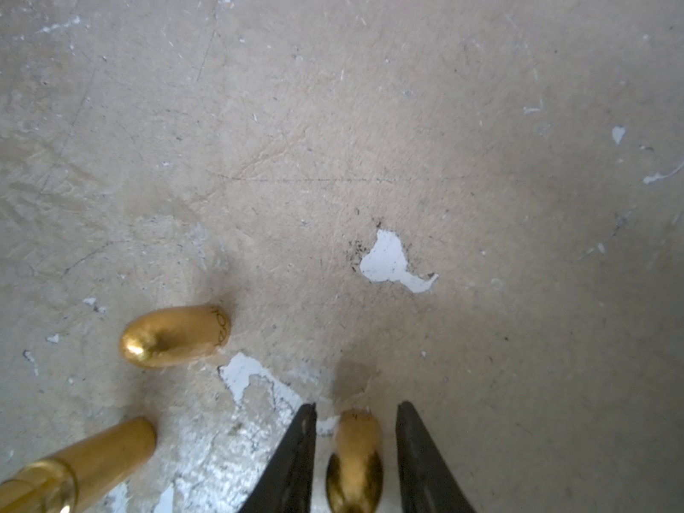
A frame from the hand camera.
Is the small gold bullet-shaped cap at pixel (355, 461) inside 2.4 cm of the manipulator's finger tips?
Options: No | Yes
Yes
